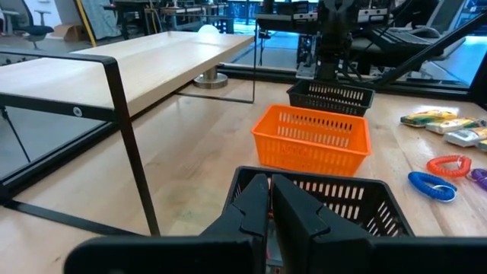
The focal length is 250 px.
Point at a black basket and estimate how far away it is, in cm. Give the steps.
Position in the image: (342, 93)
Edge pixels: (288, 90), (370, 103)
Size in the image = sqrt((370 - 288)^2 + (103 - 90)^2) = 83 px
Real size: about 16.6 cm
Distance from the camera = focal length * real size / size in the image = 250 * 16.6 / 83 = 50.0 cm
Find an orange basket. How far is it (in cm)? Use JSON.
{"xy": [335, 151], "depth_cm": 30.2}
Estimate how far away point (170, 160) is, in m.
0.38
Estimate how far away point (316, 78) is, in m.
0.69
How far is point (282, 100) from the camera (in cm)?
59.9
